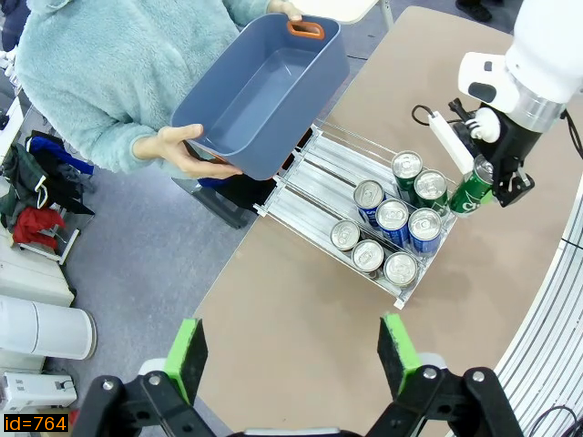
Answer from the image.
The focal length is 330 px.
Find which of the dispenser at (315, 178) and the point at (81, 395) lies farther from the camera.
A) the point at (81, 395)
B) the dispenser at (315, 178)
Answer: A
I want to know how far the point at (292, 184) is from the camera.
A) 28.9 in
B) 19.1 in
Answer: A
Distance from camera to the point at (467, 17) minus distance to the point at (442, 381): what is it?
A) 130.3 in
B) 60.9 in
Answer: B
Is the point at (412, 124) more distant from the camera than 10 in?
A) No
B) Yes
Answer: B
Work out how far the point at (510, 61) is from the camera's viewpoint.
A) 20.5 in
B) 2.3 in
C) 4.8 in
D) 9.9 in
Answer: D
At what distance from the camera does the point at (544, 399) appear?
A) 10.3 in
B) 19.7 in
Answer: B
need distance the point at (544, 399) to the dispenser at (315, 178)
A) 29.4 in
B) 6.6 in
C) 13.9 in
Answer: A
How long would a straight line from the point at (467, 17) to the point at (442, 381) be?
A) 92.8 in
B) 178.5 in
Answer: A
